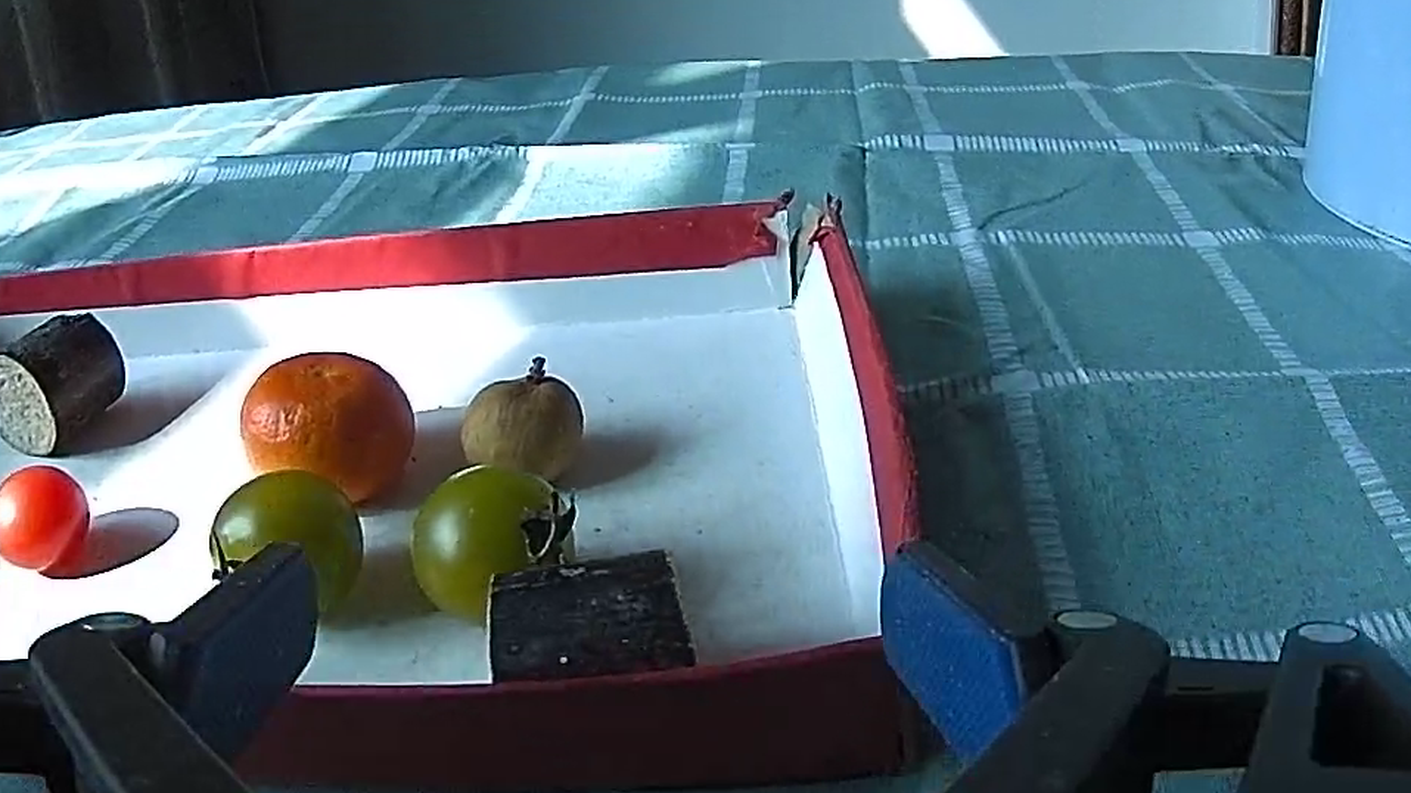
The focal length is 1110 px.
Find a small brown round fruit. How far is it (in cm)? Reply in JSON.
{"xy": [525, 422], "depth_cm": 26.3}
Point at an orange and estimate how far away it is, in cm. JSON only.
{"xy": [329, 416], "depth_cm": 26.0}
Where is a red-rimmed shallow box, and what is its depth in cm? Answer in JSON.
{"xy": [714, 335], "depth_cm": 32.9}
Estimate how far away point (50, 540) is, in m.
0.244
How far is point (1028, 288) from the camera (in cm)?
33.9
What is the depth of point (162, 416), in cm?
31.7
